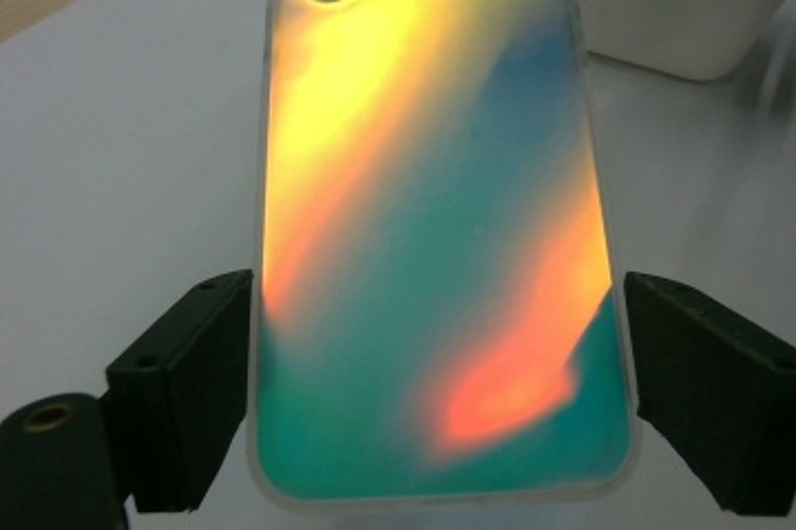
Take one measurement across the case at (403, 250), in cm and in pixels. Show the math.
Actual size ≈ 6.5 cm
Edge pixels: (262, 250), (606, 250)
Size in pixels = 606 - 262 = 344 px
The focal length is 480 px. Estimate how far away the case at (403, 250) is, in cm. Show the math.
Depth = focal length · actual size / size in pixels = 480 · 6.5 / 344 = 9.1 cm
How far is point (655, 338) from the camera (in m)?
0.084
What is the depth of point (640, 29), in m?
0.256
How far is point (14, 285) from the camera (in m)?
0.205
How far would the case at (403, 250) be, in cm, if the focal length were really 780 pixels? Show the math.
Depth = focal length · actual size / size in pixels = 780 · 6.5 / 344 = 14.7 cm
